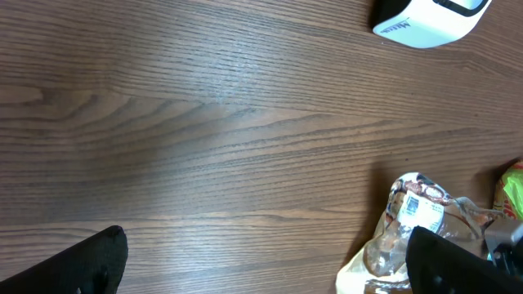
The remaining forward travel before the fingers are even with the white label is 16.7 cm.
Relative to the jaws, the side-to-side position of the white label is 18.2 cm to the right.
